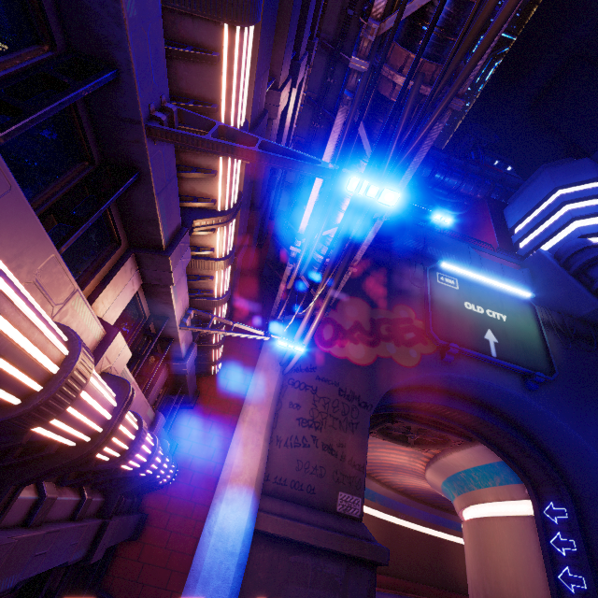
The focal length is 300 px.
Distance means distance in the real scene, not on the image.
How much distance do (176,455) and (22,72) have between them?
1325cm

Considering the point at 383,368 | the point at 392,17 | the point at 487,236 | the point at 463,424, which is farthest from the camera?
the point at 487,236

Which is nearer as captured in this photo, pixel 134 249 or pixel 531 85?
pixel 134 249

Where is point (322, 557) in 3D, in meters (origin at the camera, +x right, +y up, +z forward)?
(0.78, -8.44, 9.77)

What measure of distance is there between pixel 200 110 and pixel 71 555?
8202mm

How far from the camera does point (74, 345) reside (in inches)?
104

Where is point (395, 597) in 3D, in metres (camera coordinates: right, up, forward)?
(11.66, -36.01, 36.06)

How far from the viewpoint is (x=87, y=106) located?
10.7 ft

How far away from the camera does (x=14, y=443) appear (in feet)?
9.02

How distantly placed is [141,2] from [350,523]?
13845 millimetres

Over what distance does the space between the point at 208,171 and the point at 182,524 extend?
1255cm

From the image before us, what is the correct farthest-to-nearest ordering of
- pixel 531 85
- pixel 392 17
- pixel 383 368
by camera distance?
pixel 531 85
pixel 383 368
pixel 392 17

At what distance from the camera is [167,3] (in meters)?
3.63

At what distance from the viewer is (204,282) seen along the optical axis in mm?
8445

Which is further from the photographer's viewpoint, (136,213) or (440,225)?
(440,225)

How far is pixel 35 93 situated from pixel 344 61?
27.6 feet

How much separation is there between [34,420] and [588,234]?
120ft

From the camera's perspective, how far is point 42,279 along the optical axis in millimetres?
2754

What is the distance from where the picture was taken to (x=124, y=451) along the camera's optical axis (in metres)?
4.96

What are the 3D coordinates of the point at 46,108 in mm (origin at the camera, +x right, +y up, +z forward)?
(-2034, 1530, 2406)

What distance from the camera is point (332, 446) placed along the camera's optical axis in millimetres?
12156

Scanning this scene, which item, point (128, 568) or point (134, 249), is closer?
point (134, 249)

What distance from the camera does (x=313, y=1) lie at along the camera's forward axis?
34.8 ft
